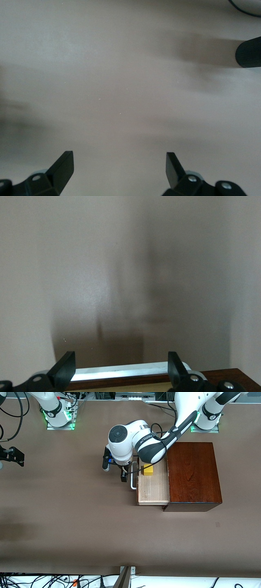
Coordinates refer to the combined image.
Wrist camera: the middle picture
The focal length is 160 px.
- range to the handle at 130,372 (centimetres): 19.6
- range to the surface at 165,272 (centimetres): 29.9
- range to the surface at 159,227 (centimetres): 28.8
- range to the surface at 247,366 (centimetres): 33.0
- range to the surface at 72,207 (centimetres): 27.9
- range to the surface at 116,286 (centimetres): 30.0
